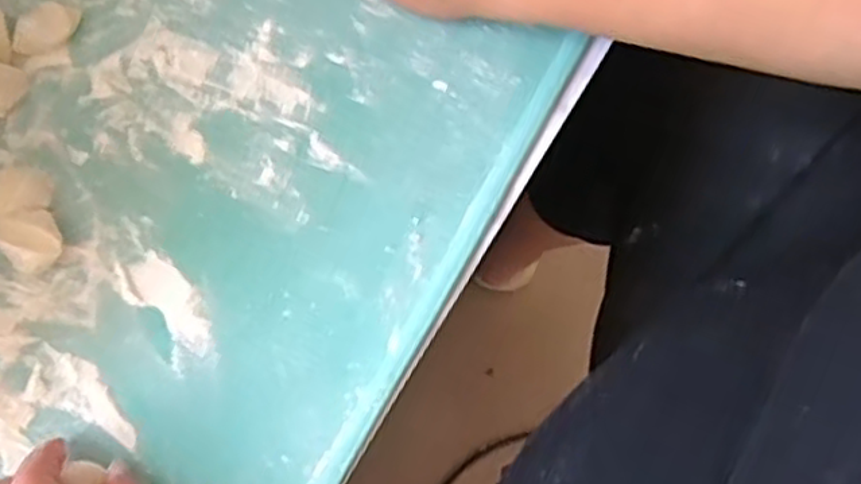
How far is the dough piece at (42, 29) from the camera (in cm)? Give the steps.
Endpoints: (13, 51), (79, 11)
Actual size ≈ 3.9 cm
Size in the image = √((79 - 13)² + (51 - 11)²) = 77 px
Focal length ≈ 860 px
Depth = focal length · actual size / size in the image = 860 · 3.9 / 77 = 43.6 cm
